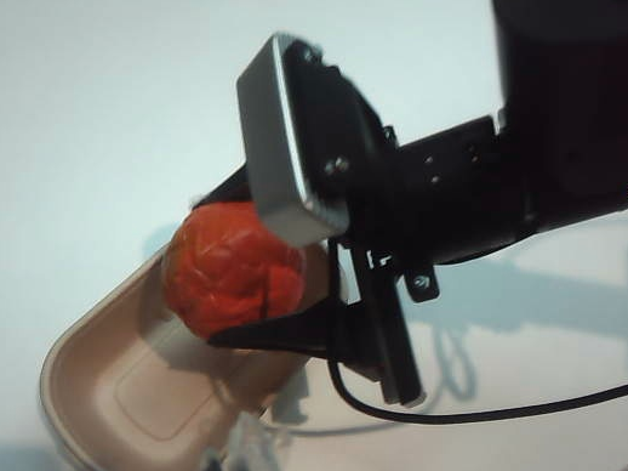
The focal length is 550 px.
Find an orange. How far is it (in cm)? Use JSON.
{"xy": [232, 273], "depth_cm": 25.9}
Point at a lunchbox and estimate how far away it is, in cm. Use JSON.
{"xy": [80, 423], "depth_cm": 31.9}
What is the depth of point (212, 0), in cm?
48.8
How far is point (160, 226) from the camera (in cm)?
40.0
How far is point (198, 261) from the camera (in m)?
0.260
